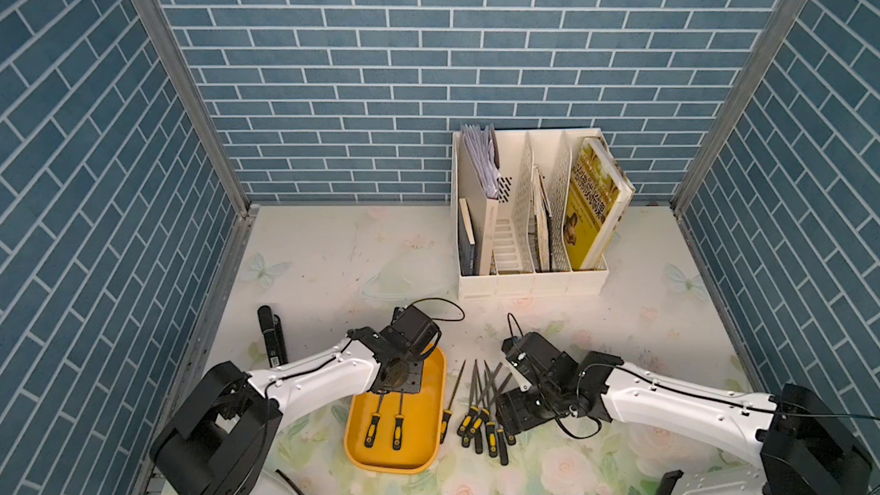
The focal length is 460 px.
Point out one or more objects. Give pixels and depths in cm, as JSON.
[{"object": "file tool in pile one", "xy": [473, 413], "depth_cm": 86.7}, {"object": "yellow book in rack", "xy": [601, 194], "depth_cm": 93.8}, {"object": "black book in rack", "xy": [469, 253], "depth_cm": 93.3}, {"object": "white file organizer rack", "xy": [531, 207], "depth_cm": 93.2}]
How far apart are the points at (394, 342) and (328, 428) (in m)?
0.289
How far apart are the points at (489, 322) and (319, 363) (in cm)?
52.2
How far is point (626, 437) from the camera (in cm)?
85.4
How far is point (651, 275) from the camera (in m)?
1.096
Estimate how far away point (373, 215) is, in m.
1.216
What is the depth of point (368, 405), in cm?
88.1
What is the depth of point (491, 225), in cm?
85.9
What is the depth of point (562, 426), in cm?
72.4
